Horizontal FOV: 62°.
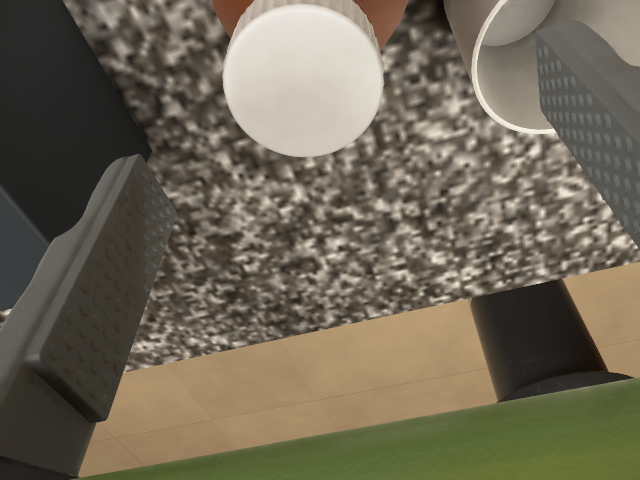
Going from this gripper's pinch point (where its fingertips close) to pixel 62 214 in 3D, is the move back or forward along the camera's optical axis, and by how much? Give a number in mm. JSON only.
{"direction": "forward", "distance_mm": 87}

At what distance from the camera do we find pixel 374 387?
2.03 m

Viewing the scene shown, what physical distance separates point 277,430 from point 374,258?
6.592 feet

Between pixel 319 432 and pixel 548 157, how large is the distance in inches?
82.30

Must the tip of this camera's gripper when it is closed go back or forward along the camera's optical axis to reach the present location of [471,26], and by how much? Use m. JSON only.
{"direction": "forward", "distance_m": 0.061}

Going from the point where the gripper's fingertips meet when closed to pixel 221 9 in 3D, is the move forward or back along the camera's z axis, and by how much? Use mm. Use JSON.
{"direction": "forward", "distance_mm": 26}

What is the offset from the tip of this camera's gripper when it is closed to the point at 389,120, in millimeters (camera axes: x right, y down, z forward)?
(37, -41, 171)

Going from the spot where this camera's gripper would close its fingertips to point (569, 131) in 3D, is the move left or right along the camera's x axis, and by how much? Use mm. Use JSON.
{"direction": "right", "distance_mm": 51}

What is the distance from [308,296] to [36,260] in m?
0.22

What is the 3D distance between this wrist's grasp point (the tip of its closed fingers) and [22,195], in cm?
13.8

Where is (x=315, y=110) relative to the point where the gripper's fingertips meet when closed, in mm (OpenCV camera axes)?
(-5, 1, -28)

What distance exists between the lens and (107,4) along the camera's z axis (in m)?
0.27

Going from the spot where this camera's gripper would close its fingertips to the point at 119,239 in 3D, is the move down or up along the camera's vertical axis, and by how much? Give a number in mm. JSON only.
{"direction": "down", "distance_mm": 29}

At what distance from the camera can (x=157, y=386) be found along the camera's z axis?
6.651 ft

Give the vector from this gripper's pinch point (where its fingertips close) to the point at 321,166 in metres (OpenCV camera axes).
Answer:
(-0.003, -0.017, 0.191)

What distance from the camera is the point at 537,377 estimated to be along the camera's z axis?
0.51 m

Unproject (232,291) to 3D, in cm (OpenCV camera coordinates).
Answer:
(-6.6, 3.9, 40.4)

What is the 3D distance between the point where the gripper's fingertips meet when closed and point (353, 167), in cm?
19.3

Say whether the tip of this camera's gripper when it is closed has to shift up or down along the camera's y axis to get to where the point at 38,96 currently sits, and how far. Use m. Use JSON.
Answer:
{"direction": "up", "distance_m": 0.034}

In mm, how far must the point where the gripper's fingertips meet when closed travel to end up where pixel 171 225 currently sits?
53
